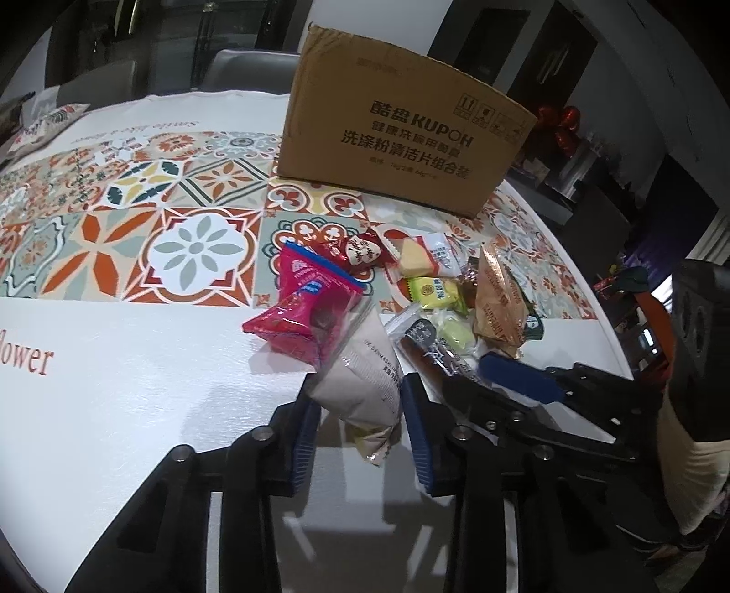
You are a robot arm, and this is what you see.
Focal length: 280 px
Which is nearer to us in this shot, the cardboard box at pixel column 402, row 151 or the white table at pixel column 137, row 374? The white table
Compute the depth of the beige packet at pixel column 361, row 379 in camera coordinates. Report lengths in centimeters. No need to be exact. About 10 cm
Would pixel column 460, row 151 be farther from the viewpoint than pixel column 527, row 510? Write 1 for yes and 0 for no. 1
